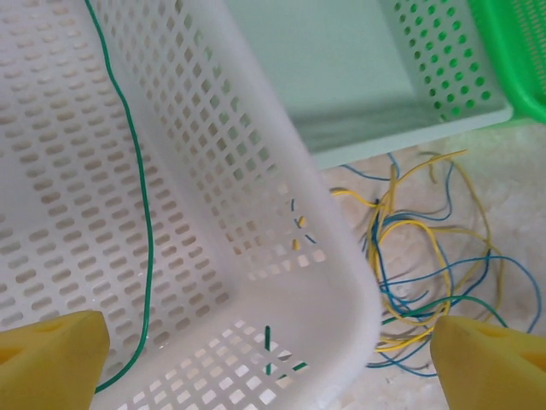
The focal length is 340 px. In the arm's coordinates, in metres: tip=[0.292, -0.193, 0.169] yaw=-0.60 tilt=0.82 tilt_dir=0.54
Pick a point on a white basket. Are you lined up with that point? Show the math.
White basket: at (82, 172)
Where the gripper would land, going straight down: (176, 311)
Gap right in the picture ≈ -0.070 m
Gap up in the picture ≈ 0.090 m
Picture right, in the arm's axes = (cos(yaw), sin(yaw)) = (cos(-0.60), sin(-0.60)) = (0.825, -0.565)
Picture up, in the arm's axes = (-sin(yaw), cos(yaw)) = (0.565, 0.825)
Move = gap right · picture right + gap up · picture up = -0.070 · (0.825, -0.565) + 0.090 · (0.565, 0.825) = (-0.007, 0.114) m
Target = tip + move = (0.292, -0.193) + (-0.007, 0.114) = (0.285, -0.079) m
Distance to move = √((-0.007)² + 0.114²) = 0.114 m
Lined up (within 0.02 m)? 0.114 ≥ 0.02, so no
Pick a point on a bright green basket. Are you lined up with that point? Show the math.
Bright green basket: at (501, 27)
Where the gripper would land, going straight down: (176, 311)
Gap right in the picture ≈ 0.236 m
Gap up in the picture ≈ 0.236 m
Picture right, in the arm's axes = (cos(yaw), sin(yaw)) = (cos(-0.60), sin(-0.60)) = (0.825, -0.565)
Picture up, in the arm's axes = (-sin(yaw), cos(yaw)) = (0.565, 0.825)
Move = gap right · picture right + gap up · picture up = 0.236 · (0.825, -0.565) + 0.236 · (0.565, 0.825) = (0.328, 0.061) m
Target = tip + move = (0.292, -0.193) + (0.328, 0.061) = (0.620, -0.132) m
Distance to move = √(0.328² + 0.061²) = 0.334 m
Lined up (within 0.02 m)? 0.334 ≥ 0.02, so no
